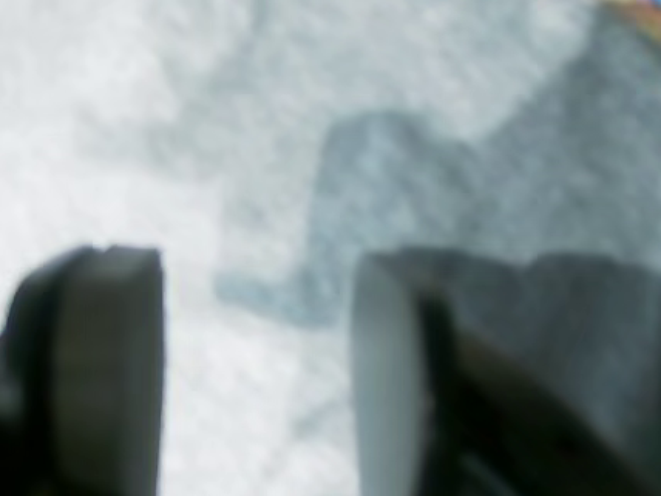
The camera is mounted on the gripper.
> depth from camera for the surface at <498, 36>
I'd say 197 mm.
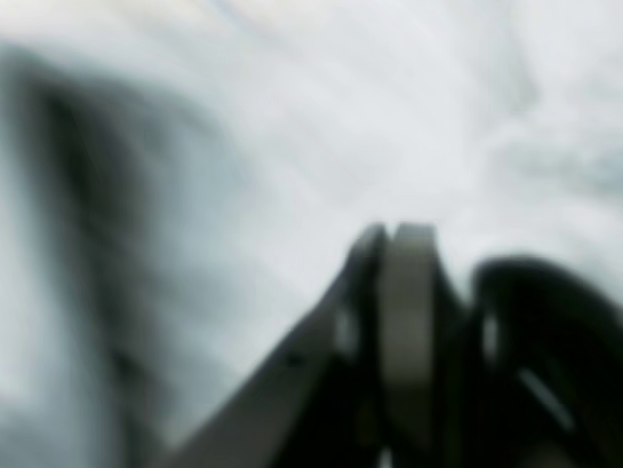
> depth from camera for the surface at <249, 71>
I'd say 228 mm.
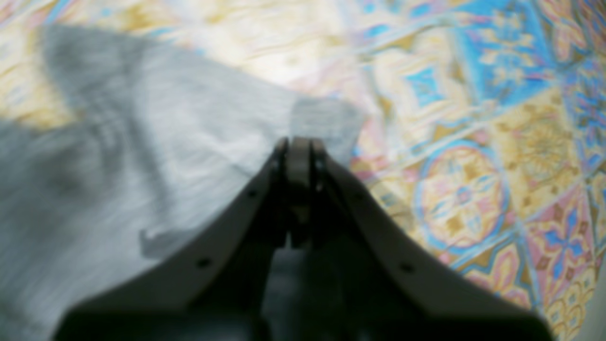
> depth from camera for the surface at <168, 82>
I'd say 152 mm.
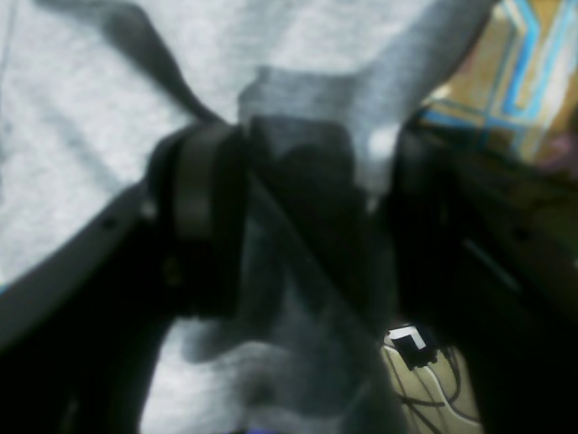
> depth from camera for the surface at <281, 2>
I'd say 113 mm.
